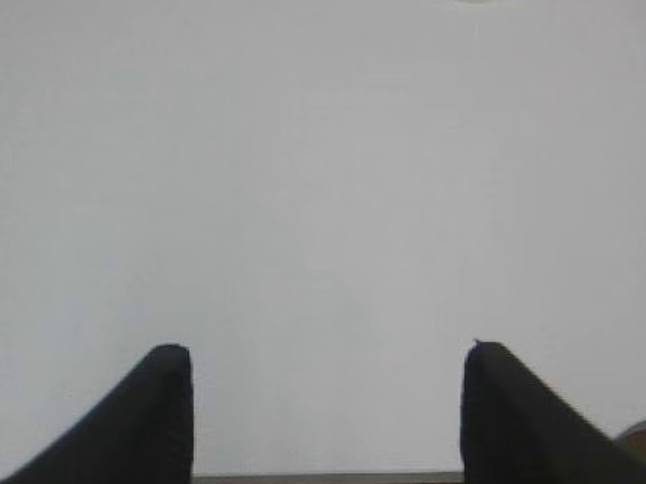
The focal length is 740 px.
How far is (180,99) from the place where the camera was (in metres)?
0.47

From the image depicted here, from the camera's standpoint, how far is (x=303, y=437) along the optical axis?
34.8 cm

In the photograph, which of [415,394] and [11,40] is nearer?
[415,394]

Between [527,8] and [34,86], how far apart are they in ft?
1.12

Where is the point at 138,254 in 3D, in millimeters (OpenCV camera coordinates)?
(-101, 7, 405)

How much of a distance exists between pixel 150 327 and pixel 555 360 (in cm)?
20.2

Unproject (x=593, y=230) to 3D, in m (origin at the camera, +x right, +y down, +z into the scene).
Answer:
(0.148, -0.006, 0.412)

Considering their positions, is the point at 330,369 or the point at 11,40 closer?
the point at 330,369

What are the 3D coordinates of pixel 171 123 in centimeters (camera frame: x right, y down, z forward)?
(-9.4, -7.4, 46.0)

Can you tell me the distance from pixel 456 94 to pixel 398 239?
12.1 cm

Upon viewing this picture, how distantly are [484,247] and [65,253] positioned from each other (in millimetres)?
228

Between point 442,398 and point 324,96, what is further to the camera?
point 324,96

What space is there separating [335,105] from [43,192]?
0.18 metres

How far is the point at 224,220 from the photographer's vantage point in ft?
1.37

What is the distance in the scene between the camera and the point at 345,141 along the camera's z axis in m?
0.45

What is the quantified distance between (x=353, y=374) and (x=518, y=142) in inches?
7.17

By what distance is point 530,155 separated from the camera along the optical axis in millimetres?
444

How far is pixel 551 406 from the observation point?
10.2cm

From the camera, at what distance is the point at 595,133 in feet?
1.48

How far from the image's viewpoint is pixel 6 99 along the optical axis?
473 mm

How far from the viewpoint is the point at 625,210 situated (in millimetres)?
419
